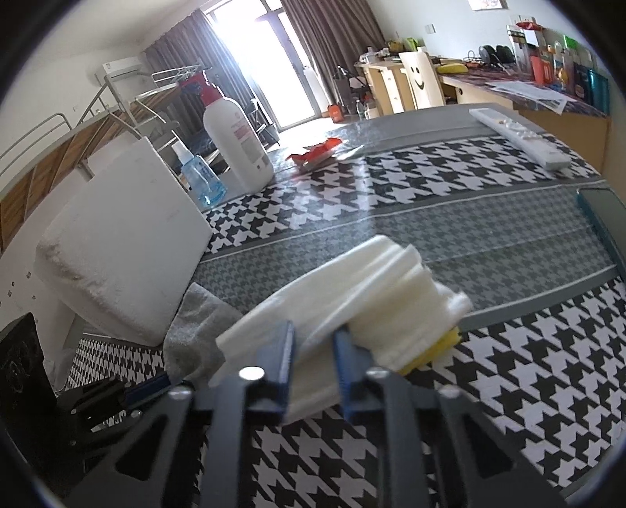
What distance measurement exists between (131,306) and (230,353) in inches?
5.02

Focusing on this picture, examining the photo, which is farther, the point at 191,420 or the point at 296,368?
the point at 296,368

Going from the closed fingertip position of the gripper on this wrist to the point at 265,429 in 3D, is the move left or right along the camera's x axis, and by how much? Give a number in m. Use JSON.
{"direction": "left", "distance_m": 0.030}

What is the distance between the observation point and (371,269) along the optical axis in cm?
11.8

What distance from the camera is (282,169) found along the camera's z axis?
1.142 feet

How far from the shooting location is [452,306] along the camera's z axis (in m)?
0.101

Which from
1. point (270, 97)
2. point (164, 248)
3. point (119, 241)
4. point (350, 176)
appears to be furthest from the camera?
point (270, 97)

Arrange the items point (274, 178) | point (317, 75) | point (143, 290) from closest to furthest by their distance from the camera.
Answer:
point (143, 290) < point (274, 178) < point (317, 75)

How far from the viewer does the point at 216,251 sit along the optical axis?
0.267m

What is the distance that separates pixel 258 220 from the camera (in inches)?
10.75

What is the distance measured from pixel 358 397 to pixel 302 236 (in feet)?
0.555

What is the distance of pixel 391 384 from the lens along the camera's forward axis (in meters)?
0.069

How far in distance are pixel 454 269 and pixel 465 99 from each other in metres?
0.772

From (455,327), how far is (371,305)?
4.8cm

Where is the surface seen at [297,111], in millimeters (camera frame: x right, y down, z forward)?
(-245, -2466, 3232)

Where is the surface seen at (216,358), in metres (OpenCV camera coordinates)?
(-0.068, 0.065, 0.151)

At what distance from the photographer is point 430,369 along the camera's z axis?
0.109m

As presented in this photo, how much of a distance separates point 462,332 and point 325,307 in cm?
8.0

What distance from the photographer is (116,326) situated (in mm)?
180

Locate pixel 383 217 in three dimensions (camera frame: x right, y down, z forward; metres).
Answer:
(0.059, -0.041, 0.195)

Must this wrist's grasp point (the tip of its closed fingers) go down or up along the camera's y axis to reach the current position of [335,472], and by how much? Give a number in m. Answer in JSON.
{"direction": "down", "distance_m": 0.070}

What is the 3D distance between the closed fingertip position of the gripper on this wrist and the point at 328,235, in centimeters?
10.1

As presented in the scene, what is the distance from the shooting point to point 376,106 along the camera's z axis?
7.009ft

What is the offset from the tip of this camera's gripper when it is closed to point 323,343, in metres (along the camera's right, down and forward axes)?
(0.004, -0.001, -0.023)

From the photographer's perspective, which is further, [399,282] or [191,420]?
[399,282]

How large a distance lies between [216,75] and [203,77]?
3.634 m

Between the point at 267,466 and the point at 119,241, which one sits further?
the point at 119,241
